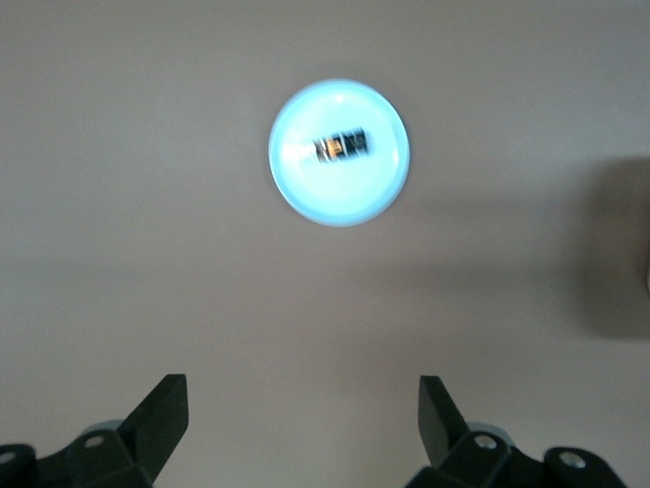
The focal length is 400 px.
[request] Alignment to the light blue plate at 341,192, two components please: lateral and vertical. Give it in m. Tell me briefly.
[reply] Translate 0.028 m to the right and 0.105 m up.
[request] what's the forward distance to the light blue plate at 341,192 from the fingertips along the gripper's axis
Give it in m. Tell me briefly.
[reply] 0.395 m forward.
